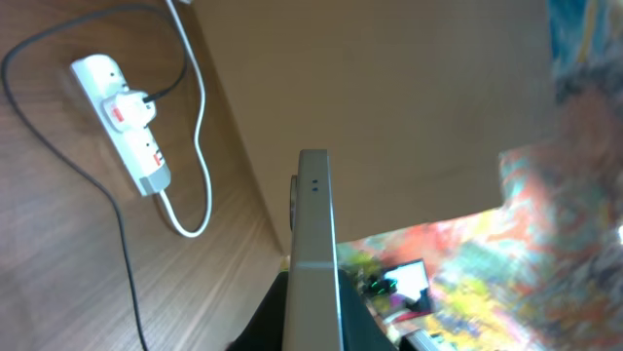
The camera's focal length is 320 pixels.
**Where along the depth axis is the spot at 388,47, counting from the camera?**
0.752 m

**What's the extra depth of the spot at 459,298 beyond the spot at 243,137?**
1.559 m

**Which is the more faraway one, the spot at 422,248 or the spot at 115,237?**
The spot at 422,248

